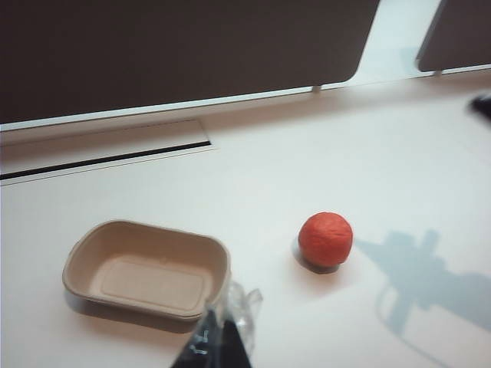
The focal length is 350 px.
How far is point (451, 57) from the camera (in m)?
0.942
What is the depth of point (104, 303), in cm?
38.9
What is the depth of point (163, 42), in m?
0.625
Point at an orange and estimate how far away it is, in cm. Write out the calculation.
Location: (326, 234)
Opposite edges: (325, 212), (325, 266)
Size in the image = 266 − 212 = 54 px
Physical size ≈ 7.2 cm
Depth = focal length × physical size / size in the image = 350 × 7.2 / 54 = 46.7 cm
